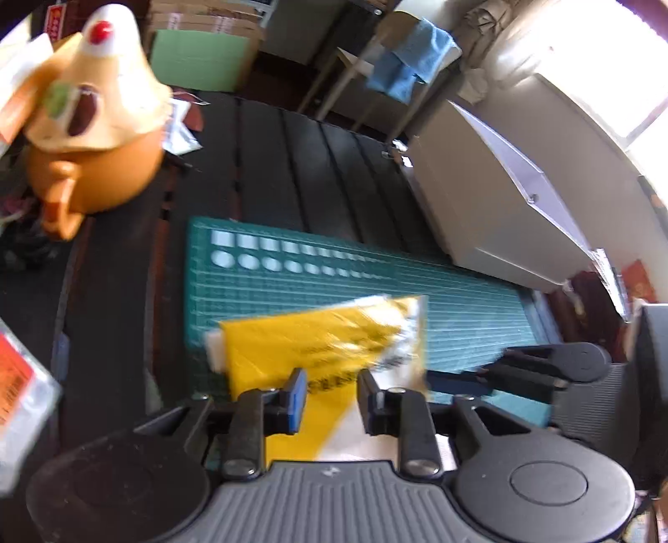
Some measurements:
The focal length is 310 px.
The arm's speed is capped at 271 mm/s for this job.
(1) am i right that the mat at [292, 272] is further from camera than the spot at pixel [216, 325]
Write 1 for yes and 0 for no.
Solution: 1
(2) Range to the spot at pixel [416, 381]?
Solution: approximately 22.3cm
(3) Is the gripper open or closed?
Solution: The gripper is open.
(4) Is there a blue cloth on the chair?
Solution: Yes, a blue cloth is draped over the chair.
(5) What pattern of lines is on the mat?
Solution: Grid
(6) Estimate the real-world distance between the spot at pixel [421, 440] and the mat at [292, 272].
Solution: approximately 17.9cm
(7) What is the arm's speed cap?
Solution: The arm's speed cap is 271 mm/s.
